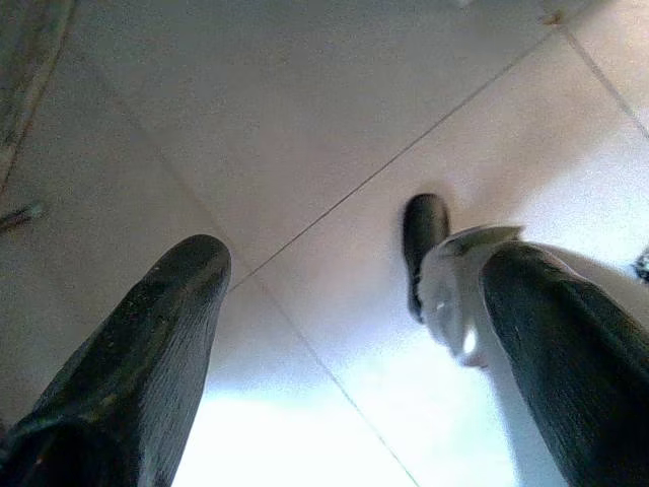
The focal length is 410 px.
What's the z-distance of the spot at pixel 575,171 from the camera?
0.605 meters
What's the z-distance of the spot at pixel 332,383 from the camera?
0.700 meters
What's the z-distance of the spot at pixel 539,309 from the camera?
0.078 meters
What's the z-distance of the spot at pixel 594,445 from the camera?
0.064 meters
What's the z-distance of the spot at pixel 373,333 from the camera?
0.676 meters
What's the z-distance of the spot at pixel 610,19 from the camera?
0.577 meters
